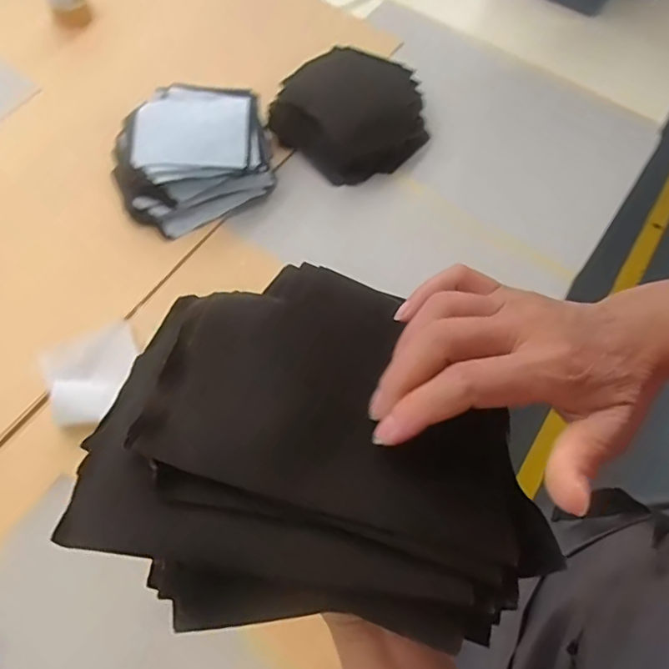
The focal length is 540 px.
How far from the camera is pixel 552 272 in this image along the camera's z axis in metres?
0.804

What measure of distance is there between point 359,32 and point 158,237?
0.510 m

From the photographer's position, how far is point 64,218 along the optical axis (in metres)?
0.732

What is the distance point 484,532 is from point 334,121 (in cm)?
66.0

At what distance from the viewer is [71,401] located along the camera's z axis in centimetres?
61.2

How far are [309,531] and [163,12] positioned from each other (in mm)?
1022

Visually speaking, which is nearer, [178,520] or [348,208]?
[178,520]

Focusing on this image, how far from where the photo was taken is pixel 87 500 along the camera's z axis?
224 millimetres

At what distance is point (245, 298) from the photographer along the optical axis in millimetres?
303

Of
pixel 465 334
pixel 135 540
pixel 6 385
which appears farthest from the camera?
pixel 6 385

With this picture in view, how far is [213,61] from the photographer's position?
98.2 centimetres

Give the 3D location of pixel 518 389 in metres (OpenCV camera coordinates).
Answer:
(0.080, 0.024, 0.236)

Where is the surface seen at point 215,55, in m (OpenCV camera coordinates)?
(-0.215, -0.505, 0.980)

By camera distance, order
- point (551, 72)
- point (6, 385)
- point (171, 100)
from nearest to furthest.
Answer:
point (6, 385) < point (171, 100) < point (551, 72)

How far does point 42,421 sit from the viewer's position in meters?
0.634

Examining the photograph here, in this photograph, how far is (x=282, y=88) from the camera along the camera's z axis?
819 millimetres

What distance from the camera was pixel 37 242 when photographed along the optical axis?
2.328 feet

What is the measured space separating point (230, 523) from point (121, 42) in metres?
1.000

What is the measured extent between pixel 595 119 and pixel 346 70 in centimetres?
47.1

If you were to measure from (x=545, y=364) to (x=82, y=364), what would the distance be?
22.77 inches

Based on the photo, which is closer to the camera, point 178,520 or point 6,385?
point 178,520

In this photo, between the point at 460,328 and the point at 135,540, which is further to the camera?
the point at 460,328

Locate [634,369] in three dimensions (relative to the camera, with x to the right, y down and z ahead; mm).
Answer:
(142, 16, 257)
